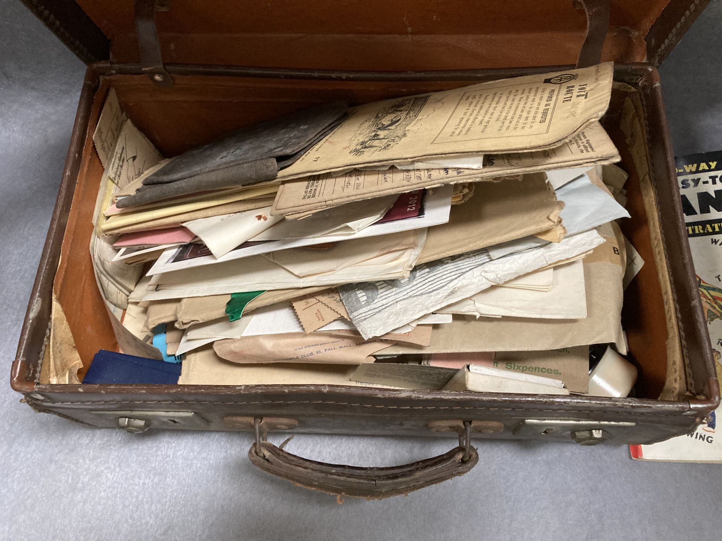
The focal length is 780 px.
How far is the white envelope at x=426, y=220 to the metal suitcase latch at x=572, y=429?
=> ~7.1 inches.
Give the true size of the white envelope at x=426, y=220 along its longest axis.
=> ~7.3 inches.
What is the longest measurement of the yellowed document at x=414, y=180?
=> ~7.6 inches.
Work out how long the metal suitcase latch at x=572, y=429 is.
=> ~3.1 inches.
